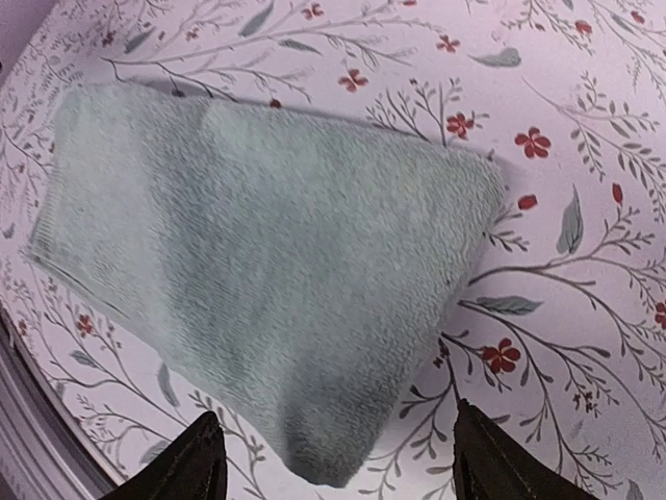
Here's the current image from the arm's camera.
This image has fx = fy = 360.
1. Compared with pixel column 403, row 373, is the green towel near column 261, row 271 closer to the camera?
No.
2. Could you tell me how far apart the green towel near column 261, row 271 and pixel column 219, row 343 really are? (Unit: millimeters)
I'd say 35 millimeters.
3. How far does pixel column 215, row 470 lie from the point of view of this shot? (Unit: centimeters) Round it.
Close to 8 centimeters.
